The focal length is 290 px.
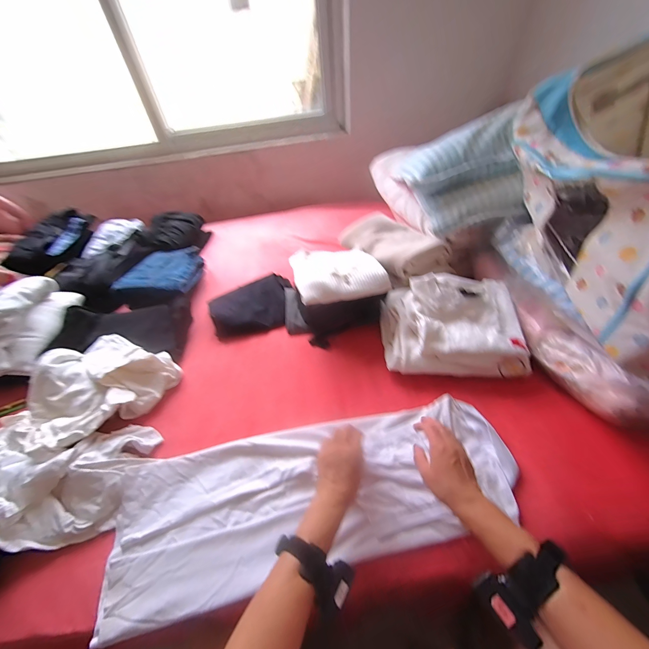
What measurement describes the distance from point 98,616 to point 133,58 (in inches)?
66.63

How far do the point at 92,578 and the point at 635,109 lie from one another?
1339 millimetres

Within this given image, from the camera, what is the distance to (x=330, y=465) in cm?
46.4

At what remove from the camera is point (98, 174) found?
137.5cm

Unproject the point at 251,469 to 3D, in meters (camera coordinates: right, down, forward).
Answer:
(-0.143, 0.286, 0.564)

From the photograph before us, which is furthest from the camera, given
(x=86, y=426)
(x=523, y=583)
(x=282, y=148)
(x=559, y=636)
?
(x=282, y=148)

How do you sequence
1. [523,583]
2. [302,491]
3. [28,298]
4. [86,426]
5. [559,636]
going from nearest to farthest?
[559,636] < [523,583] < [302,491] < [86,426] < [28,298]

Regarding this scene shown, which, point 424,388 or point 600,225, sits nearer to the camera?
point 600,225

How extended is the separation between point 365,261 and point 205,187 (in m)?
1.065

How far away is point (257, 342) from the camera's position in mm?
799

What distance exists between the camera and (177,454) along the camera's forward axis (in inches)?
23.73

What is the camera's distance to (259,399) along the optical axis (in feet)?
2.254

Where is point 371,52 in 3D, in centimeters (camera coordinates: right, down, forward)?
(18.3, -107.1, 112.7)

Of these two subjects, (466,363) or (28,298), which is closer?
(466,363)

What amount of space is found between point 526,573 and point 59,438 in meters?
0.794

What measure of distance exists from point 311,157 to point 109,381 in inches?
49.31

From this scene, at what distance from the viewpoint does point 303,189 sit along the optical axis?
1447 millimetres

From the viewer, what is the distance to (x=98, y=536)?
1.712 ft

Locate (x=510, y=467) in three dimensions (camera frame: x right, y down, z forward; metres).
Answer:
(0.343, 0.263, 0.526)

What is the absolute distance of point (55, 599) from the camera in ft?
1.481

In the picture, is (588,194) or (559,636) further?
(588,194)

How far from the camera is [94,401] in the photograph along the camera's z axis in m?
0.614

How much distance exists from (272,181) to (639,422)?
1491 mm
